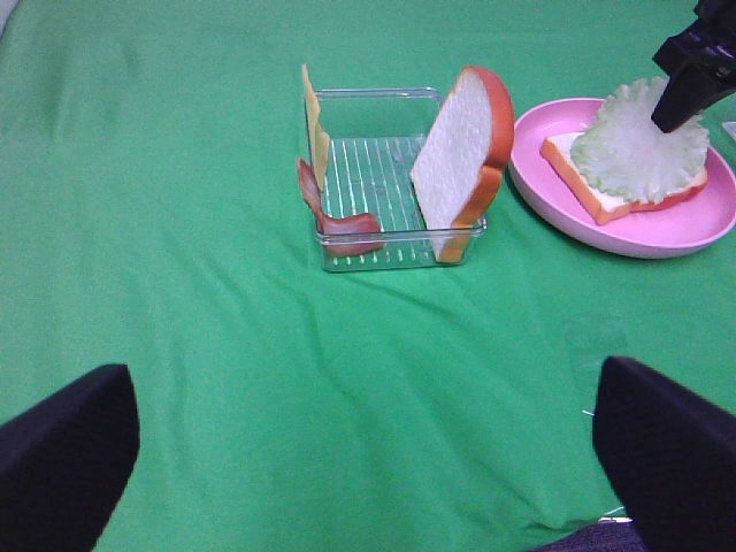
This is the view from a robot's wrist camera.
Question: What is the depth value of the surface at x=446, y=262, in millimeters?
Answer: Looks like 472 mm.

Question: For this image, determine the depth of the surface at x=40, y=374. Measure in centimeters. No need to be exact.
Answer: The camera is 39 cm from the surface at x=40, y=374.

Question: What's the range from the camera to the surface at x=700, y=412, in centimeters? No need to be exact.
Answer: 9 cm.

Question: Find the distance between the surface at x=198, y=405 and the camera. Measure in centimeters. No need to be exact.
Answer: Its depth is about 38 cm.

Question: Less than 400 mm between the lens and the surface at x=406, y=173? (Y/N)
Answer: N

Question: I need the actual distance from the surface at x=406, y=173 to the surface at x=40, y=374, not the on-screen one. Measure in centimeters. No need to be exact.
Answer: That's roughly 34 cm.

